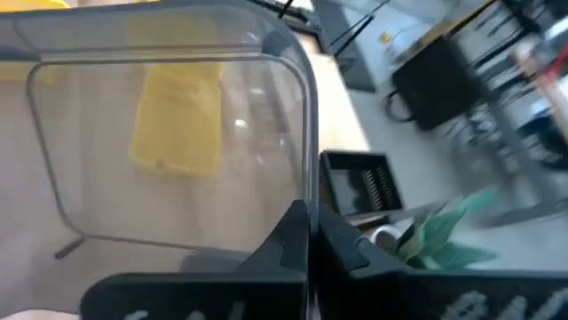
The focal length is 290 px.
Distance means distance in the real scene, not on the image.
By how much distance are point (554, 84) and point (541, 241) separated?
5.382ft

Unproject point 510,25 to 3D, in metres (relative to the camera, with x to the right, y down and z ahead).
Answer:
(1.923, -1.140, 2.386)

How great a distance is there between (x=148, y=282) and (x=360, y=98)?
230.5 centimetres

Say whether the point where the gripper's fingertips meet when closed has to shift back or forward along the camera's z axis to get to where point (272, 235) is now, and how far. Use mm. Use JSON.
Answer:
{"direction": "back", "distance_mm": 34}

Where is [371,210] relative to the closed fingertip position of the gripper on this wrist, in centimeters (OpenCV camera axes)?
(16.3, 7.6, 44.8)

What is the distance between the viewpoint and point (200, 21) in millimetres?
162

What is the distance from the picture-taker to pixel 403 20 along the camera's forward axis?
3299 mm

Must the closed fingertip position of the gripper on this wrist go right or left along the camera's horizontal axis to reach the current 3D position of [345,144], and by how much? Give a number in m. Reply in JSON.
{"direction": "right", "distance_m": 0.127}

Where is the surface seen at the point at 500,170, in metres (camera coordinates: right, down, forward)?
(2.193, 0.089, 2.844)

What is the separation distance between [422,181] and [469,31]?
66.01 inches

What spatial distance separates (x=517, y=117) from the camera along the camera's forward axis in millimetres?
2433

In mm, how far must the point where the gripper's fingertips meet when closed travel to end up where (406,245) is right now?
360

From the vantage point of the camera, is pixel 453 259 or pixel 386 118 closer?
pixel 453 259

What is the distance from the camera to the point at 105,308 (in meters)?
0.035

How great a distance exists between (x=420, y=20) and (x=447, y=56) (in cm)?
172.9

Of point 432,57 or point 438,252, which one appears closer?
point 438,252

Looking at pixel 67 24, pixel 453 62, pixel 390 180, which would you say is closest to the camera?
pixel 67 24

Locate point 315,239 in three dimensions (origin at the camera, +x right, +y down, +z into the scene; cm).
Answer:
(1.0, 2.3, 8.4)

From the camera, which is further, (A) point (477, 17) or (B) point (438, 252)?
(A) point (477, 17)

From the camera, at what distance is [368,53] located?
8.538 ft

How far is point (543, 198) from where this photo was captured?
223.9 centimetres

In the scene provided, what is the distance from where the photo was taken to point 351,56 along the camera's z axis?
2407 mm

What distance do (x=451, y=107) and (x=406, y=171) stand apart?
0.643 metres

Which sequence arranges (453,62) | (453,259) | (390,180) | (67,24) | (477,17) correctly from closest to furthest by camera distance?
(67,24) < (453,259) < (390,180) < (453,62) < (477,17)

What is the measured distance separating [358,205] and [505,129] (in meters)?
2.512

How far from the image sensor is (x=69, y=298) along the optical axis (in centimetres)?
29.8

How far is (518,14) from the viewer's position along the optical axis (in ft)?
7.390
